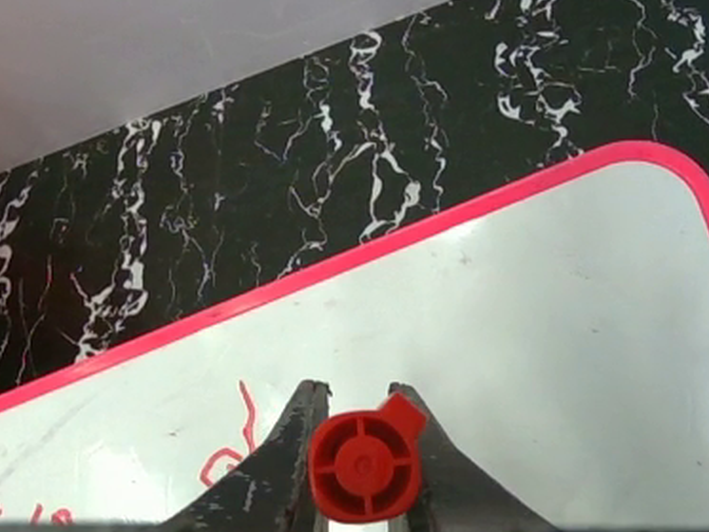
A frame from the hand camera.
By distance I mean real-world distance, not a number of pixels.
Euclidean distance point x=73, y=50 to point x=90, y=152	9.7 centimetres
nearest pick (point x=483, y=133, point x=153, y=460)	point x=153, y=460
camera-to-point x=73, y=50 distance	61.5 centimetres
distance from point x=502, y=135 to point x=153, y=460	33.2 centimetres
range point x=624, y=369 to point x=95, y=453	17.7 centimetres
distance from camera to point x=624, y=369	21.5 centimetres
